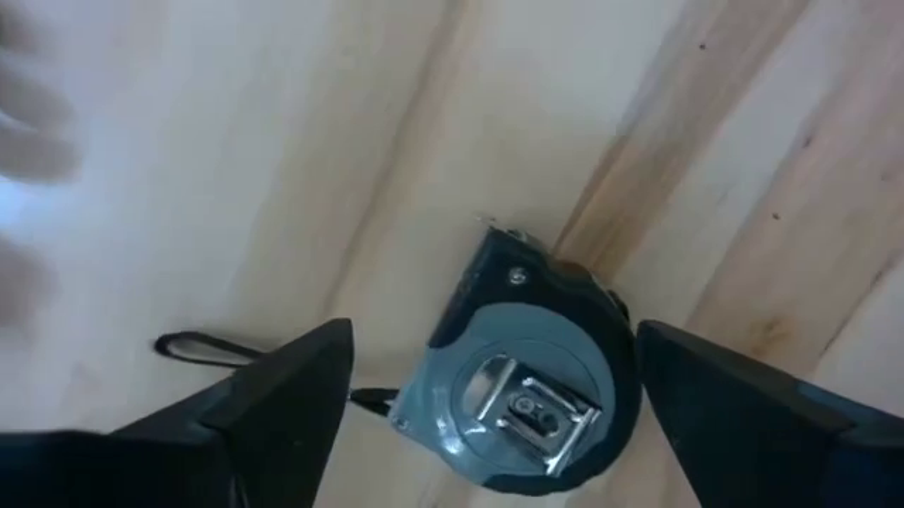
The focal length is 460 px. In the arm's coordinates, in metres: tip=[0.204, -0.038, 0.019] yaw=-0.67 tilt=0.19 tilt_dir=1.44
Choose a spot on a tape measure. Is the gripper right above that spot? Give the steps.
Tape measure: pixel (521, 380)
Going straight down, the gripper lands at: (498, 332)
Error right in the image ≈ 0.006 m
Error up in the image ≈ -0.013 m
Image right, in the arm's axes = (cos(yaw), sin(yaw)) = (cos(-0.67), sin(-0.67)) = (0.784, -0.621)
Image up, in the arm's axes = (-sin(yaw), cos(yaw)) = (0.621, 0.784)
Move = error right × image right + error up × image up = 0.006 × (0.784, -0.621) + (-0.013) × (0.621, 0.784) = (-0.003, -0.014) m
Goal = tip + move = (0.204, -0.038) + (-0.003, -0.014) = (0.201, -0.052) m
Distance to move = √((-0.003)² + (-0.014)²) = 0.014 m
Lined up (within 0.02 m)? 0.014 < 0.02, so yes
